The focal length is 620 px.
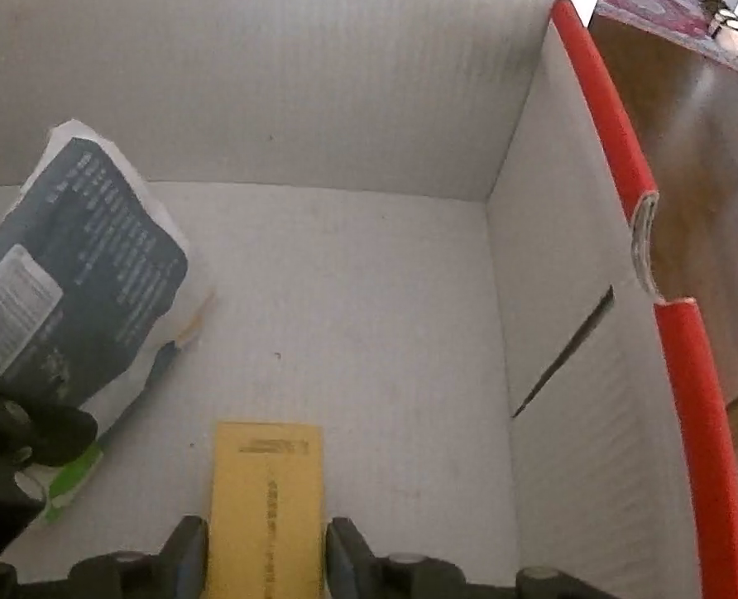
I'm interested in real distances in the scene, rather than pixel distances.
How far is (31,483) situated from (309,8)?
0.166 meters

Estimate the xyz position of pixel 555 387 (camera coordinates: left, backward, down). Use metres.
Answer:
(-0.055, -0.173, 0.024)

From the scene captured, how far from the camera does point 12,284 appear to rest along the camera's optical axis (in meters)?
0.134

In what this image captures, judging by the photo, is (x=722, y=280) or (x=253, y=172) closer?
(x=253, y=172)

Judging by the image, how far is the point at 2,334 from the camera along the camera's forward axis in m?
0.129

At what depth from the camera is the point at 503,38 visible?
0.640ft

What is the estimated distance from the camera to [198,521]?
0.414 feet

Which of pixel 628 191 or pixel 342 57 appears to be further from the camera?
pixel 342 57

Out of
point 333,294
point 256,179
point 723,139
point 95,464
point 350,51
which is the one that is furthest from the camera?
point 723,139

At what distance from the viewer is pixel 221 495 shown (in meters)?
0.136

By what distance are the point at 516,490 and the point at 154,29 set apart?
0.652ft

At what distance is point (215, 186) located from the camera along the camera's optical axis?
0.824 ft

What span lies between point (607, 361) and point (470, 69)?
0.118 m

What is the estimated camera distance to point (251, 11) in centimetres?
18.9

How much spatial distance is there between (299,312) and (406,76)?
95 mm

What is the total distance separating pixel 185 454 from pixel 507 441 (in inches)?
4.30

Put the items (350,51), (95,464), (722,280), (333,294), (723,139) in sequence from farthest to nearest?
(723,139) → (722,280) → (333,294) → (350,51) → (95,464)

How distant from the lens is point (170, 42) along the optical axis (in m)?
0.196

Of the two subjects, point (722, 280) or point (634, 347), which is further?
point (722, 280)

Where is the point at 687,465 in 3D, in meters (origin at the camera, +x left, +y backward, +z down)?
(-0.062, -0.103, 0.029)

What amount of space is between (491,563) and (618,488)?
7.1cm

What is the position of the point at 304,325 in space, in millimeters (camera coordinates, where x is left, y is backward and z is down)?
(23, -220, 9)

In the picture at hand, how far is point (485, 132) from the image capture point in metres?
0.231
